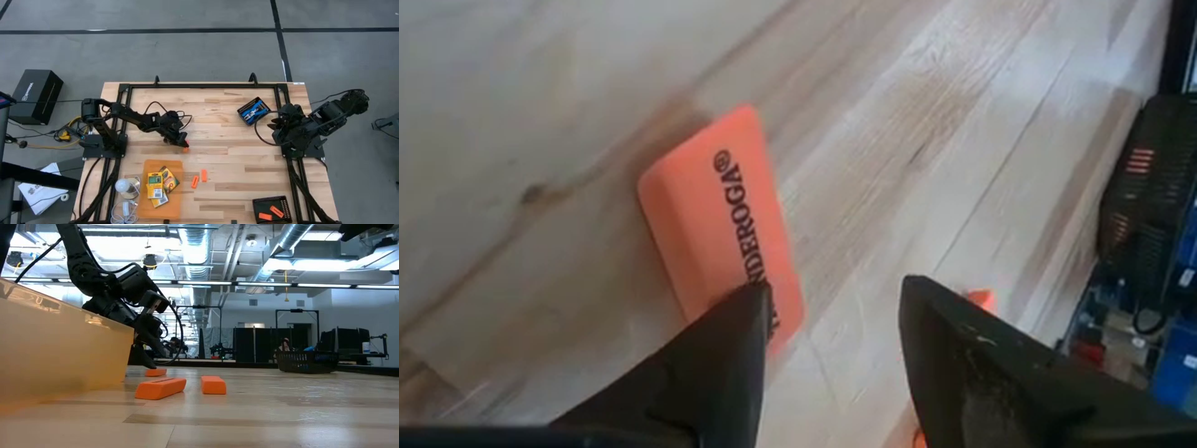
which one closer to camera, point (677, 289) or point (515, 315)?
point (515, 315)
I'd like to know the distance between point (748, 262) and point (738, 330). Round it.
3 cm
does point (738, 330) sit further than 20 cm away from the lens
Return a boolean.
false
In this picture, how far from the camera is point (528, 157)? Round it.
7 cm
Estimate the real-world distance between point (528, 157) and point (929, 336). Round it.
6 cm
Give me the depth of point (540, 327). Round it.
8 cm
Point (748, 262) is how far from the camera? Round it.
11 cm
How far away does point (929, 336) sit from the point where this was shot? Round it.
9 cm
